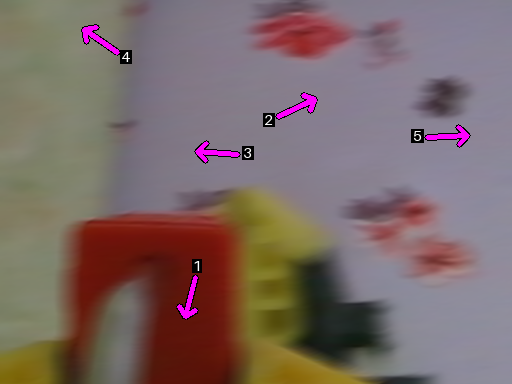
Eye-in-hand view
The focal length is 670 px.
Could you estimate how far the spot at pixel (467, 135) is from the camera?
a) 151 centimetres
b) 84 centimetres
b
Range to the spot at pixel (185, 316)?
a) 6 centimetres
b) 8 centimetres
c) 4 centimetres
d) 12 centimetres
b
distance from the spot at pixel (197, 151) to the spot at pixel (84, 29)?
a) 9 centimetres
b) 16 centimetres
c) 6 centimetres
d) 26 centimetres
d
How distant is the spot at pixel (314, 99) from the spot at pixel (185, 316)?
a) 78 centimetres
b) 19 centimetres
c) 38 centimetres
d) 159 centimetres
a
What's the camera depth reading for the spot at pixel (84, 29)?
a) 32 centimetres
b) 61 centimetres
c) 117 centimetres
b
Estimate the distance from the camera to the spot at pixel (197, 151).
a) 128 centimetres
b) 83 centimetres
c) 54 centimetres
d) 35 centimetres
b
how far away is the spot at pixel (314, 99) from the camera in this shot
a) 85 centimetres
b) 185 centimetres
a
